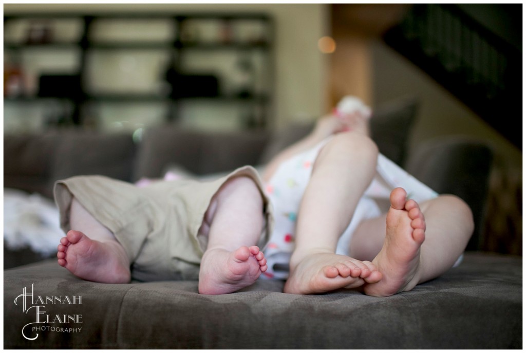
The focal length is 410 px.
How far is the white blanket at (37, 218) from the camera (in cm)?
105.4
